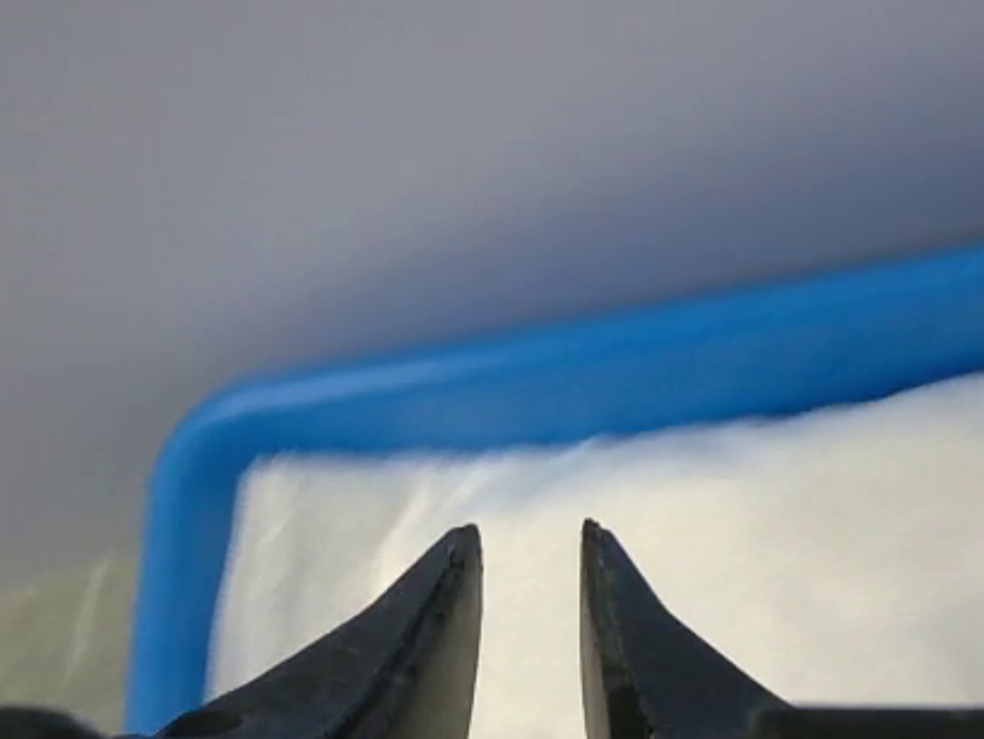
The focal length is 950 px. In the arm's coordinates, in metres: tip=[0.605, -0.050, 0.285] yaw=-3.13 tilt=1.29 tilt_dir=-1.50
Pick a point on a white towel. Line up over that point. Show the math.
White towel: at (927, 513)
Where the gripper would land: (671, 709)
Error right in the picture: about 0.091 m
Error up in the picture: about 0.063 m
Picture right, in the arm's axes = (cos(yaw), sin(yaw)) = (cos(-3.13), sin(-3.13)) = (-1.000, -0.012)
Picture up, in the arm's axes = (-sin(yaw), cos(yaw)) = (0.012, -1.000)
Move = error right * picture right + error up * picture up = 0.091 * (-1.000, -0.012) + 0.063 * (0.012, -1.000) = (-0.090, -0.064) m
New position = tip + move = (0.605, -0.050) + (-0.090, -0.064) = (0.515, -0.114) m
Distance to move = sqrt((-0.090)^2 + (-0.064)^2) = 0.110 m
Lined up before moving (within 0.02 m)? 0.110 >= 0.02, so no
